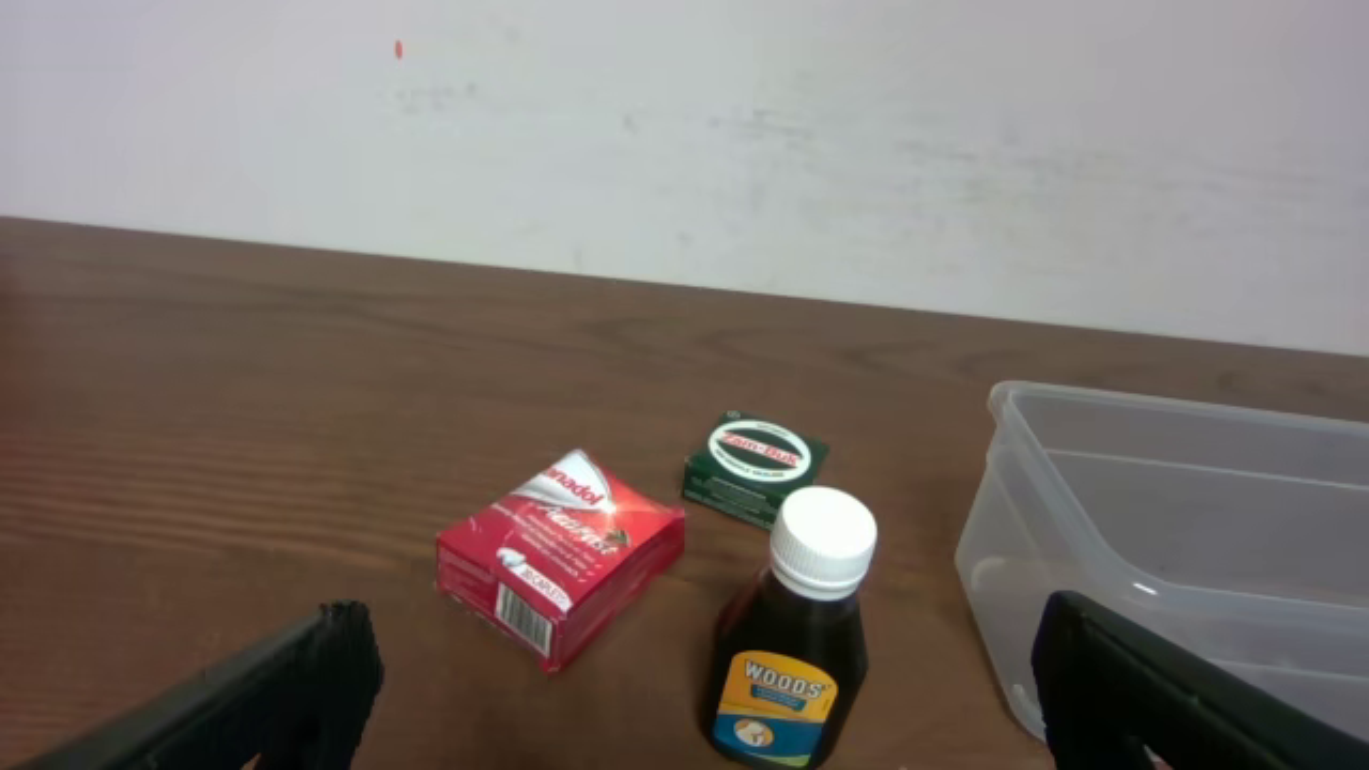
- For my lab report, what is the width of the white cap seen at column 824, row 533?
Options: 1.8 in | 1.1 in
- 1.1 in
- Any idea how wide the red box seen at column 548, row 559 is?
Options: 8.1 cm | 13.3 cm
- 8.1 cm
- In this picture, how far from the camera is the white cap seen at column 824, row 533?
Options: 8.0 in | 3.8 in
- 8.0 in
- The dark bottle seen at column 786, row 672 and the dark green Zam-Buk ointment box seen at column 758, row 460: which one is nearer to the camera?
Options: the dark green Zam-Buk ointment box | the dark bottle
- the dark bottle
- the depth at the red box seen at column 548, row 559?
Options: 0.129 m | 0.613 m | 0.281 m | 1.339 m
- 0.281 m
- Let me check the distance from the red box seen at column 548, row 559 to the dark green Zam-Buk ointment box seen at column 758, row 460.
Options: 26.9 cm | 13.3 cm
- 13.3 cm
